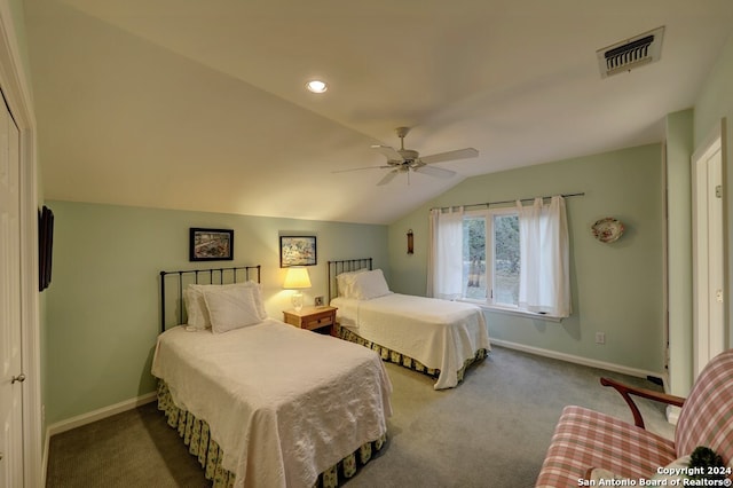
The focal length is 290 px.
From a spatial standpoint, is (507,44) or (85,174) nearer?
(507,44)

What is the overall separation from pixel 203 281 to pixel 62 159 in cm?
153

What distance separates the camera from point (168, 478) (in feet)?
6.11

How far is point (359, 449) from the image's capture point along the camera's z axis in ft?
6.60

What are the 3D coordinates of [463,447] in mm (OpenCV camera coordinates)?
(716, 1504, 2148)

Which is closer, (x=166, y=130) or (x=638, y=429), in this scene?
(x=638, y=429)

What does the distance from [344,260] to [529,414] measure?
311 cm

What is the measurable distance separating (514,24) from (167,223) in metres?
3.20

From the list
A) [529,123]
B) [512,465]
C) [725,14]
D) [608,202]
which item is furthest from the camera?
[608,202]

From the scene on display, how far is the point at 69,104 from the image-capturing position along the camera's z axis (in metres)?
1.75

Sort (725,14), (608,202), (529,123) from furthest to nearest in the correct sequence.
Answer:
(608,202) > (529,123) > (725,14)

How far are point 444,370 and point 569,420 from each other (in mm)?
1487

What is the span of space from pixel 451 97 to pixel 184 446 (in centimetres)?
321

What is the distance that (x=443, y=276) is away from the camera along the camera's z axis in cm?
466

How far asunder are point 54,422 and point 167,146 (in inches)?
93.5

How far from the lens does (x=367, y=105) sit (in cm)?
217

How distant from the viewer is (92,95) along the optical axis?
1734 mm

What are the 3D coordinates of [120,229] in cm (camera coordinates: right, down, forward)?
(-223, -13, 263)

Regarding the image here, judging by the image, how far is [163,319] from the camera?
2852 mm

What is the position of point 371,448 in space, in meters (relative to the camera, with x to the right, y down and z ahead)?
(0.04, 1.47, 2.08)

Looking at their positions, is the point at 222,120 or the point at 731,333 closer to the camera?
the point at 731,333

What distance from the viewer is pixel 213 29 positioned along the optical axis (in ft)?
4.64

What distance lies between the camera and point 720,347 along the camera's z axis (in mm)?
2006
